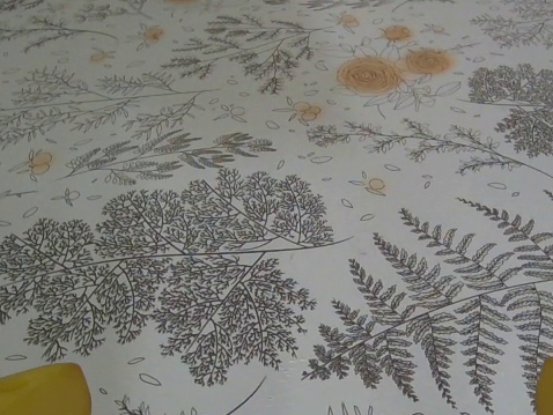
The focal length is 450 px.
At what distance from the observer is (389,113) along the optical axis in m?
0.255

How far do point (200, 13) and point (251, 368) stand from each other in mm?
276

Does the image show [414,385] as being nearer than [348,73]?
Yes

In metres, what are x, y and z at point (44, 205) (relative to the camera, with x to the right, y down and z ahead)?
(-0.112, -0.001, 0.226)

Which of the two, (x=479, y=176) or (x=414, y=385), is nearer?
(x=414, y=385)

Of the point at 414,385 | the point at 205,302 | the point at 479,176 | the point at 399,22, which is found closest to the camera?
the point at 414,385

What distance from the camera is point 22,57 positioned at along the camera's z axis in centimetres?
31.6

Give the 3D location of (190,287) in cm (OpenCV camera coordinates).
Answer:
(-3.6, 3.3, 19.0)

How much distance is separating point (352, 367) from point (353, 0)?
28.6 centimetres

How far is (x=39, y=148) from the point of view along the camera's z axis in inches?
9.97

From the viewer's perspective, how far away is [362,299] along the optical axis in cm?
18.0

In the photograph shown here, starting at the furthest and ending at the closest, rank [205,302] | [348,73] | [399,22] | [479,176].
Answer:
[399,22]
[348,73]
[479,176]
[205,302]

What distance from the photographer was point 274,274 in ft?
0.626

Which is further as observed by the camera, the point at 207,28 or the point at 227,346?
the point at 207,28

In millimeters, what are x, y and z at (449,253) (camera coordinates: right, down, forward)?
(75, 20, 192)

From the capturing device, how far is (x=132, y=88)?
28.5 cm

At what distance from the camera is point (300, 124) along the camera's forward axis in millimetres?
254

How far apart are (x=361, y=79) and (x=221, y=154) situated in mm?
103

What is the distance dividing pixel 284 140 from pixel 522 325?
0.477 feet

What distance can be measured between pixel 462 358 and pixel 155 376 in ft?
0.370

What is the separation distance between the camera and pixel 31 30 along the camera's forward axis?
34.0cm

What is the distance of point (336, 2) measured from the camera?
1.134 ft
